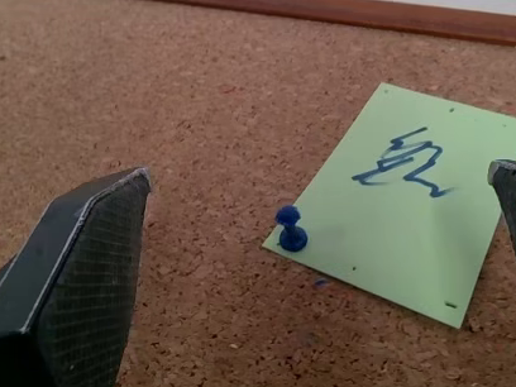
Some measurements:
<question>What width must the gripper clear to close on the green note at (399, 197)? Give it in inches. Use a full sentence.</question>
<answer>The breadth of the green note at (399, 197) is about 2.0 inches.</answer>
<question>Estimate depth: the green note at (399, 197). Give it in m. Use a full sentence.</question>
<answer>Seen from the camera, the green note at (399, 197) lies at a depth of 0.140 metres.</answer>
